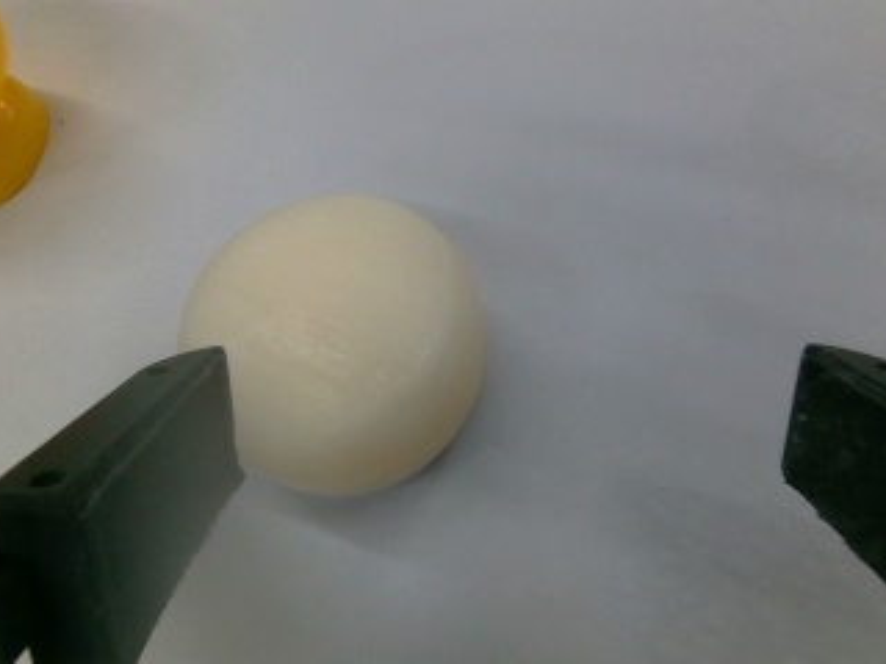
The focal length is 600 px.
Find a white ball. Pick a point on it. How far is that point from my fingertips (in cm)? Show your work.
Where the fingertips would meet: at (500, 366), depth ≈ 11.2 cm
White ball: at (333, 297), depth ≈ 12.6 cm
Ahead = object depth - fingertip depth = 12.6 - 11.2 = 1.4 cm
Right of the fingertips ≈ -3.4 cm
Down from the fingertips ≈ -1.4 cm
Distance = sqrt(ahead^2 + right^2 + down^2) = sqrt(1.4^2 + (-3.4)^2 + (-1.4)^2) = 3.9 cm
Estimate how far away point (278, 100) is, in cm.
20.1
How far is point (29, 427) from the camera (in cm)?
16.3
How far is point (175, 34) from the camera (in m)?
0.22
